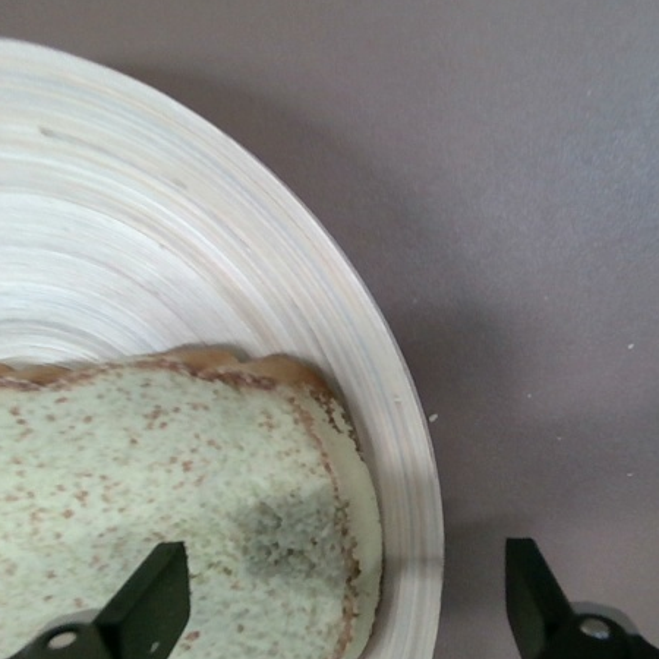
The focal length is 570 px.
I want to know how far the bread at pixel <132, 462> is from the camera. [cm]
17.4
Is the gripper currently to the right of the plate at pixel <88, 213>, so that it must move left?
yes
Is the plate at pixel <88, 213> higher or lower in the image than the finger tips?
higher
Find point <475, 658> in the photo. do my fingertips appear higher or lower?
higher
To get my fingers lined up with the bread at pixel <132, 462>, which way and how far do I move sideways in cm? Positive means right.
-6.7
